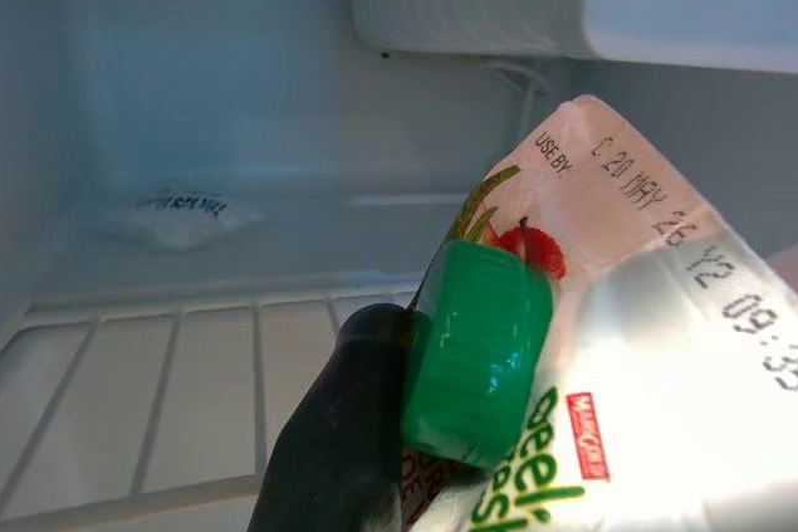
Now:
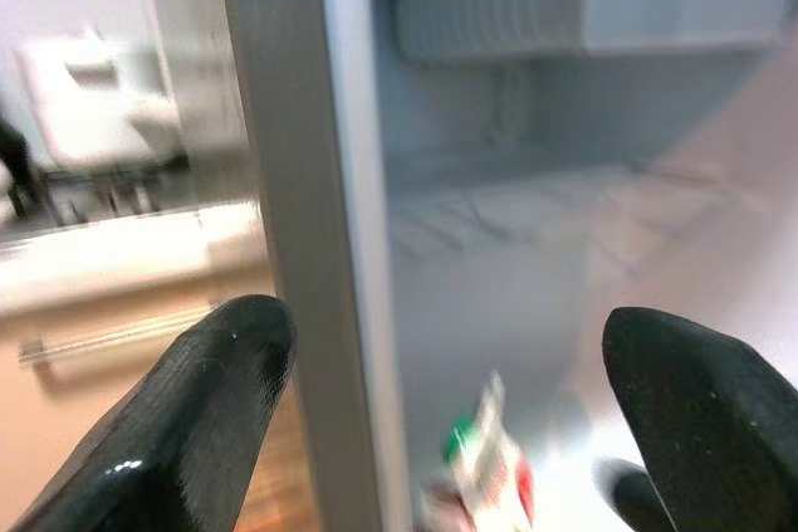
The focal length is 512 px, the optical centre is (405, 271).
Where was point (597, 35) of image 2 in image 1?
[620, 58]
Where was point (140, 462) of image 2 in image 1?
out of view
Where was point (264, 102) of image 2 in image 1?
out of view
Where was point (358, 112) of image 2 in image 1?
moved
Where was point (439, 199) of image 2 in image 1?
[332, 302]
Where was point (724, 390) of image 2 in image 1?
on the gripper
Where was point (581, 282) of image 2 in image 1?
hidden
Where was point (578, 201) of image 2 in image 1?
hidden
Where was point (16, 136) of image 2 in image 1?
out of view
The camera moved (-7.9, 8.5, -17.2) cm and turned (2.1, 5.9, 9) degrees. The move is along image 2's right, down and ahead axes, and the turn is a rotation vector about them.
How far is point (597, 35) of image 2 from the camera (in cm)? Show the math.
In image 1: (620, 58)
Lens distortion: small
With the camera's turn undone = (620, 58) rotated by (-2.1, -5.9, -9) degrees = (526, 61)
Disparity in x = 526 − 597 = -71 px
Pixels from centre = 526 − 405 = 121 px
Depth = (focal length × move right − pixels from centre × move ahead) / disparity = (512 × (-7.9) − 121 × (-17.2)) / (-71) = (-4044.8 − (-2081.2)) / (-71) = -1963.6 / (-71) = 27.7 cm
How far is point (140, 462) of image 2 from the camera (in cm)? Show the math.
In image 1: out of view, so can't triangulate
Estimated depth ≈ 5.6 cm
